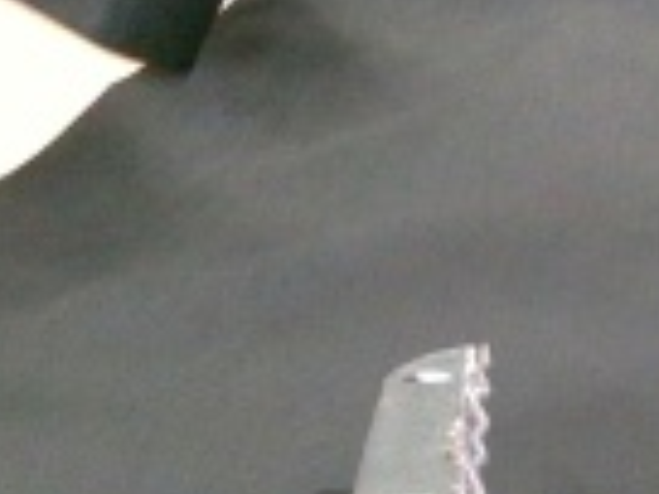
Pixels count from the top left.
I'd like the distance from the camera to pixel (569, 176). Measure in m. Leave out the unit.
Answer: 0.216
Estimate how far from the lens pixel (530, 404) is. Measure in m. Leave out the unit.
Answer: 0.181
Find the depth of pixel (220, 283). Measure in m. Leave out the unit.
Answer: 0.225
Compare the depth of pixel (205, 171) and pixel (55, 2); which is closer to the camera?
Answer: pixel (55, 2)
